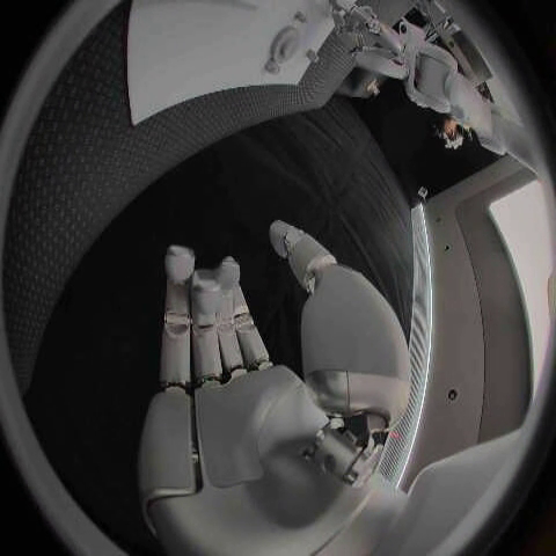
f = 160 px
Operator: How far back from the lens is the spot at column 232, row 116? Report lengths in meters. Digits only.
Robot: 0.238
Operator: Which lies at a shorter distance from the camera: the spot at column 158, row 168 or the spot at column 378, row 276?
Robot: spot at column 158, row 168
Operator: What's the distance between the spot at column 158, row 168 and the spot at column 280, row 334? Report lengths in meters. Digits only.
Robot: 0.547
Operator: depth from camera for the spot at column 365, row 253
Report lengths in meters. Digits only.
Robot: 0.952
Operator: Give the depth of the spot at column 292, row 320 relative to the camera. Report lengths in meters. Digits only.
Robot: 0.612
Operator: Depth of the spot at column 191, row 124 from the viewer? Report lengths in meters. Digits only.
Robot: 0.178
